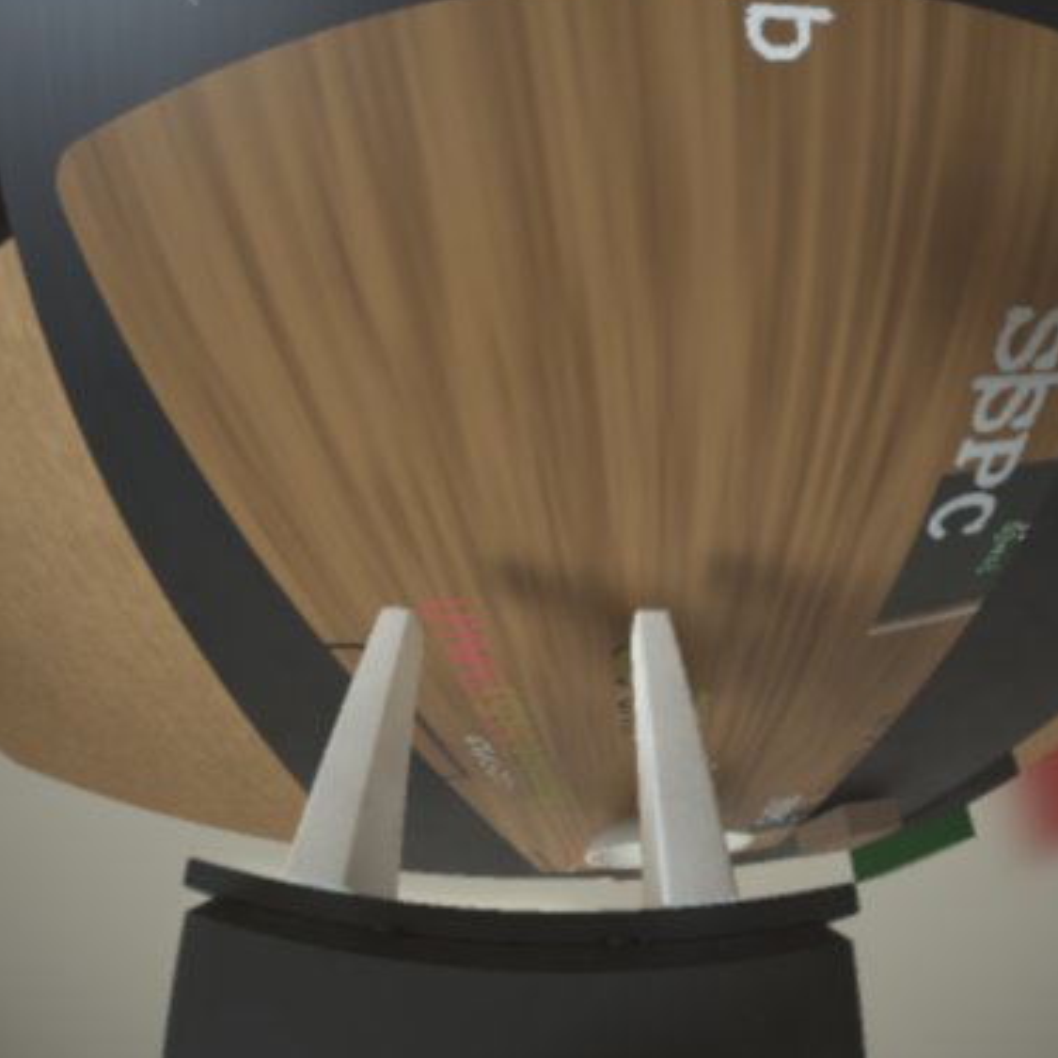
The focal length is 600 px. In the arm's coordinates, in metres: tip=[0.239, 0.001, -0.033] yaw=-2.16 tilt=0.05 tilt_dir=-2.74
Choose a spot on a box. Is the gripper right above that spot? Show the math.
Box: at (847, 828)
Spot straight below the gripper: (525, 541)
Error right in the image ≈ 0.220 m
Error up in the image ≈ -0.333 m
Image right, in the arm's axes = (cos(yaw), sin(yaw)) = (cos(-2.16), sin(-2.16)) = (-0.556, -0.831)
Image up, in the arm's axes = (-sin(yaw), cos(yaw)) = (0.831, -0.556)
Move = error right * image right + error up * image up = 0.220 * (-0.556, -0.831) + (-0.333) * (0.831, -0.556) = (-0.399, 0.002) m
New position = tip + move = (0.239, 0.001) + (-0.399, 0.002) = (-0.160, 0.003) m
Length of the move = sqrt((-0.399)^2 + 0.002^2) = 0.399 m
Lined up (within 0.02 m)? 0.399 >= 0.02, so no
